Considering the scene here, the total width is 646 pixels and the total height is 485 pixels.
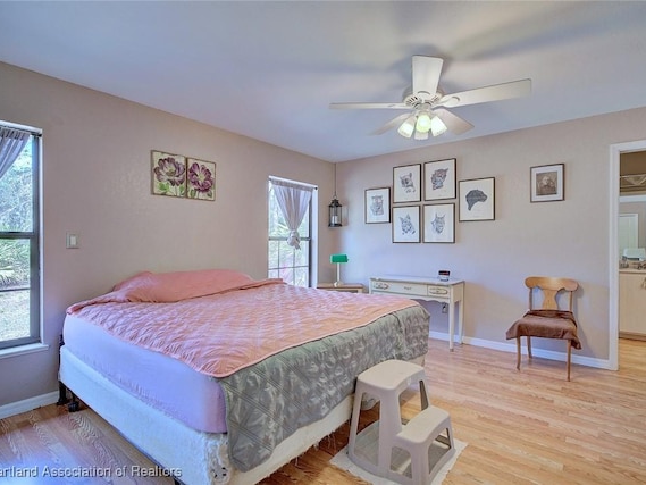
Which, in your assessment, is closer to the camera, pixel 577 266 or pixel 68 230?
pixel 68 230

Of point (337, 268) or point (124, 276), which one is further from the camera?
point (337, 268)

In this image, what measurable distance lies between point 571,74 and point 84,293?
13.7 feet

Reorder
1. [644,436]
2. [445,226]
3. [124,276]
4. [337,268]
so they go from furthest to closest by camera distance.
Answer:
[337,268], [445,226], [124,276], [644,436]

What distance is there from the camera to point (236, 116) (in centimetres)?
338

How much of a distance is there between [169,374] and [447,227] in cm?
357

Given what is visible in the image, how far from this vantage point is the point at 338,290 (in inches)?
182

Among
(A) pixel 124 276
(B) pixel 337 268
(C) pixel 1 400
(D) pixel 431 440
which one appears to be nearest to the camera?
(D) pixel 431 440

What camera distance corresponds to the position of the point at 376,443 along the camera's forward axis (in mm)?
2012

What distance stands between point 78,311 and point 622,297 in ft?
19.3

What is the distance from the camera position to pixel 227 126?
3691 mm

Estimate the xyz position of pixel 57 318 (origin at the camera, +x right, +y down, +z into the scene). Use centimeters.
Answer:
(-205, 59, 268)

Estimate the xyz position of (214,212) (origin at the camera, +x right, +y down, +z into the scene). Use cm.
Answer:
(-119, -33, 372)

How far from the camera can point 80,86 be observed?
2.79 meters

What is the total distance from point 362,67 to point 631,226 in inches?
191

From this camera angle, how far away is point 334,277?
5.28 meters

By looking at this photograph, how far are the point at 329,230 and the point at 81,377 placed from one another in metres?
3.60

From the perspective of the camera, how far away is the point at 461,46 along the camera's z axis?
81.8 inches

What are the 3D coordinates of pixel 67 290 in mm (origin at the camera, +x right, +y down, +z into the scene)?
(-2005, 375, 2724)

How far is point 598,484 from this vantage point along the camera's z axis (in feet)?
5.38

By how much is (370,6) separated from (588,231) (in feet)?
10.1

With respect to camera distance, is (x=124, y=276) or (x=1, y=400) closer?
(x=1, y=400)

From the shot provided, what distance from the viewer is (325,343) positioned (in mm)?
1876
